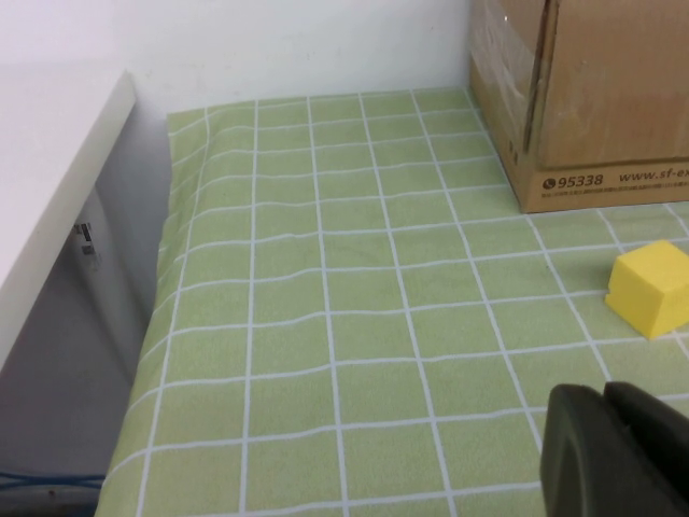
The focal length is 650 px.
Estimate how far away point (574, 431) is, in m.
0.093
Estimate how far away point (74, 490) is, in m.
0.903
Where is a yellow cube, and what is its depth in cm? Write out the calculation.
Pixel: (649, 280)
Edge pixels: (647, 246), (647, 337)
Span in pixels = 337 - 246 = 91 px
Actual span ≈ 5.3 cm
Distance = focal length × actual span / span in pixels = 650 × 5.3 / 91 = 37.9 cm
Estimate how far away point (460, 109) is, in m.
0.594
